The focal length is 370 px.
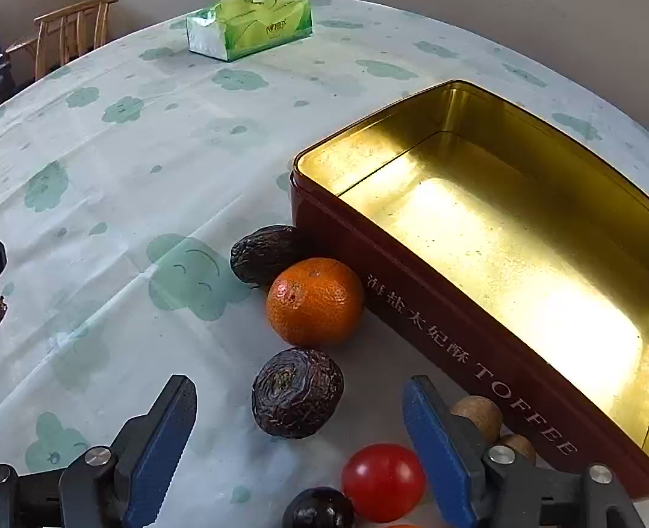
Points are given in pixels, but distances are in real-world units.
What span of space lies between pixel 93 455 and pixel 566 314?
225 mm

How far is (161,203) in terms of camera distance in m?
0.22

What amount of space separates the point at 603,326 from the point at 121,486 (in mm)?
241

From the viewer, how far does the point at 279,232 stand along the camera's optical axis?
169 millimetres

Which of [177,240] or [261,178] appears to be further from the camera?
[261,178]

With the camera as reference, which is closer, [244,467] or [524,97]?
[244,467]

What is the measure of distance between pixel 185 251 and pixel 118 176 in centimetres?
10.6

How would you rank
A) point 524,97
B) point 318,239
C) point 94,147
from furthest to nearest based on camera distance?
point 524,97
point 94,147
point 318,239

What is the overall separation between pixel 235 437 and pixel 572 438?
0.458 feet

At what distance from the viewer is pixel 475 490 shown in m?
0.06

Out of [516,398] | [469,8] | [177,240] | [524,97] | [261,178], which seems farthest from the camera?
[469,8]

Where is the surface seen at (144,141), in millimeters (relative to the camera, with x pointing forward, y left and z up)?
(269, 146, 104)

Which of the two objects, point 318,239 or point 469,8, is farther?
point 469,8

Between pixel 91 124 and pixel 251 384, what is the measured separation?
12.20 inches

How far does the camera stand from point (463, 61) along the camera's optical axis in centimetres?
39.8

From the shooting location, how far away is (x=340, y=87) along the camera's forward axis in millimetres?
324

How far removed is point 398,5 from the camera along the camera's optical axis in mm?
642

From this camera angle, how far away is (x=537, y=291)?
0.619 feet

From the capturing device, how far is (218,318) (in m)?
0.17

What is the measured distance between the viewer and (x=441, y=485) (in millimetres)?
76

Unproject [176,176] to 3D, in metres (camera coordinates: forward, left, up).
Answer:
(0.238, 0.102, 0.062)

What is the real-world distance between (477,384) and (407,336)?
0.131 ft

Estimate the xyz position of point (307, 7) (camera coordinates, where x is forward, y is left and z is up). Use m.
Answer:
(0.389, 0.016, 0.326)
